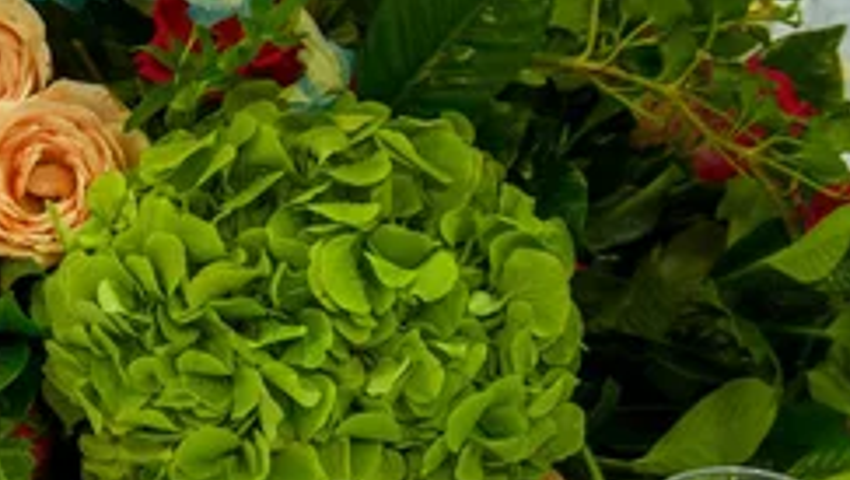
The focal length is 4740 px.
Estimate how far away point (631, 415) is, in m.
1.662
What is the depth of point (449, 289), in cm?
150.2
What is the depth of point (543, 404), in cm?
151.5
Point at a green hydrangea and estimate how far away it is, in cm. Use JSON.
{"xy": [313, 331], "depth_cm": 149.8}
